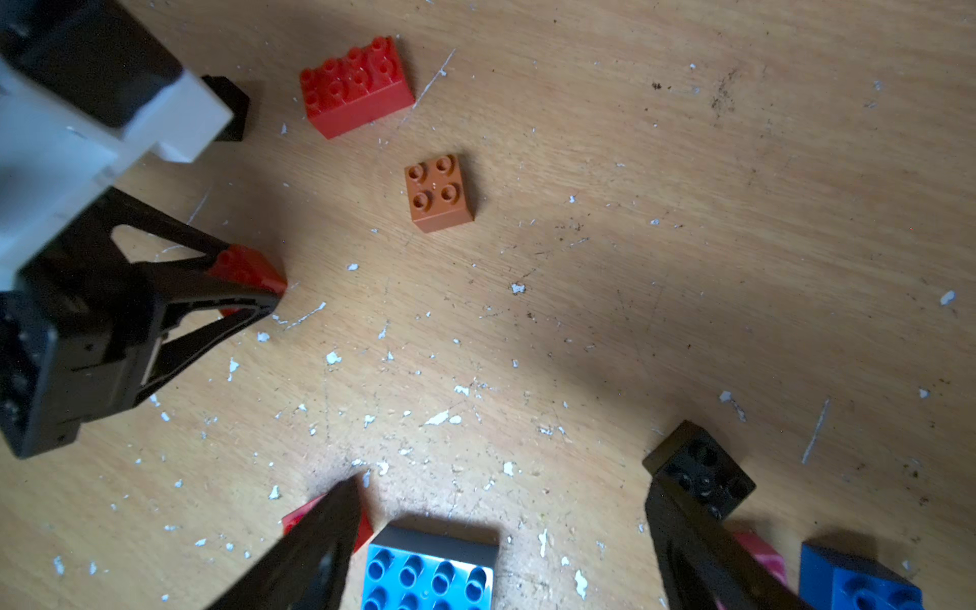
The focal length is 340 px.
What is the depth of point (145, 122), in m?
0.110
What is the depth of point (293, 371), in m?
0.208
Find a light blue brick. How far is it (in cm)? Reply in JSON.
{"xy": [430, 573], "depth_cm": 16.3}
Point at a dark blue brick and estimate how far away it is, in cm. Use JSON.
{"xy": [855, 581], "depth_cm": 14.0}
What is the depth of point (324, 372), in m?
0.205
